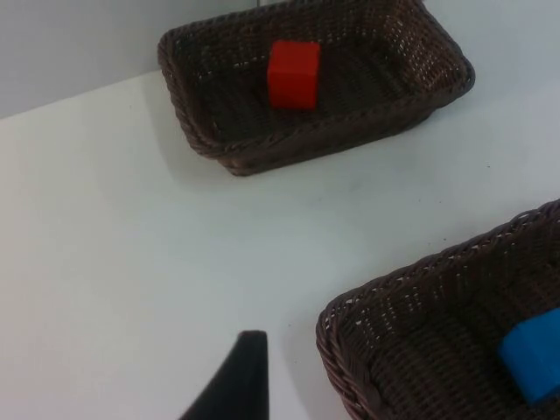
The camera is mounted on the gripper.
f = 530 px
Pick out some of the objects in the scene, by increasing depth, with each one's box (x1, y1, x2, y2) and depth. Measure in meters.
blue cube: [498, 309, 560, 405]; 0.388 m
brown wicker basket: [317, 200, 560, 420]; 0.441 m
red cube: [268, 40, 320, 109]; 0.543 m
brown wicker basket: [158, 0, 474, 175]; 0.622 m

